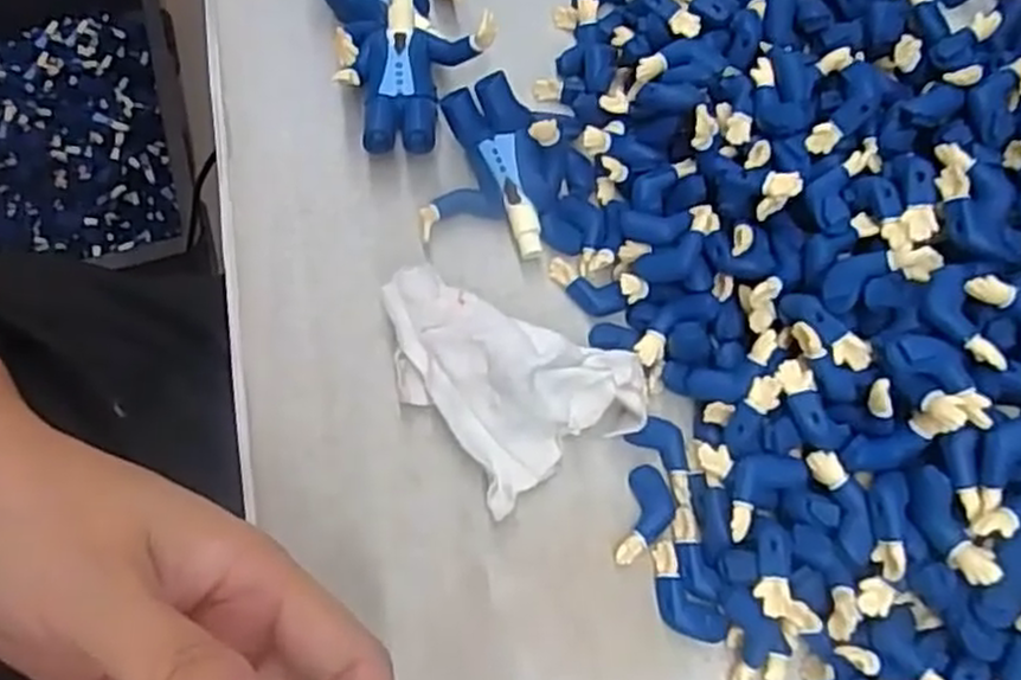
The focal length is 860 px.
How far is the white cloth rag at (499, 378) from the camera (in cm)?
25.5
